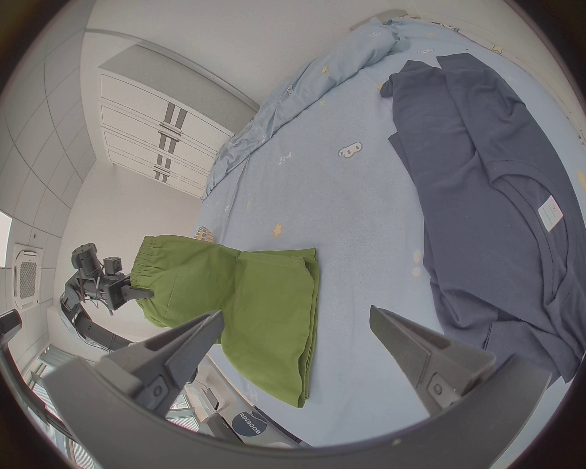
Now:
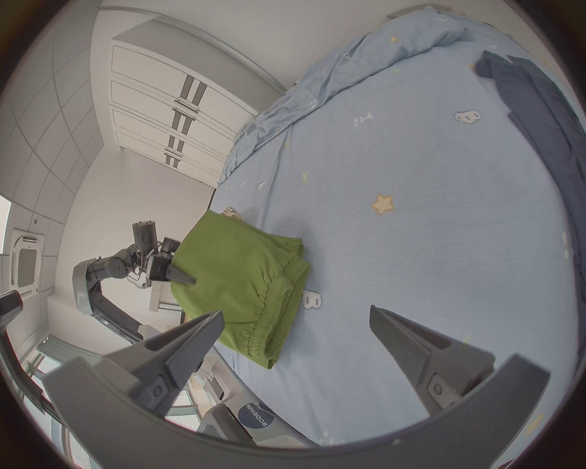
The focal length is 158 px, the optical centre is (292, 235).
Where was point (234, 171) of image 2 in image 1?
[213, 190]
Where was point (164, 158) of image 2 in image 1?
[154, 174]
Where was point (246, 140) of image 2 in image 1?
[220, 164]
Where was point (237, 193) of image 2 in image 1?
[213, 212]
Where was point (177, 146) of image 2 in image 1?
[165, 163]
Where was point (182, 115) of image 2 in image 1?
[167, 137]
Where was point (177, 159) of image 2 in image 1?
[165, 175]
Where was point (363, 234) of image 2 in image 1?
[265, 250]
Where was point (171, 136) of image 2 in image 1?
[159, 155]
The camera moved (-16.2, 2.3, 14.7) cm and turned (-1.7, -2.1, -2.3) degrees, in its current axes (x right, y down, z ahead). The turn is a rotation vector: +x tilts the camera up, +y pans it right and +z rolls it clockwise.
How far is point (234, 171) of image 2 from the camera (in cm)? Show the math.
Match in image 1: (213, 190)
Lens distortion: too large to triangulate
Estimated depth ≈ 98.4 cm
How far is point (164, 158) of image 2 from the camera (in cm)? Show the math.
Match in image 1: (154, 174)
Lens distortion: too large to triangulate
Estimated depth ≈ 164.3 cm
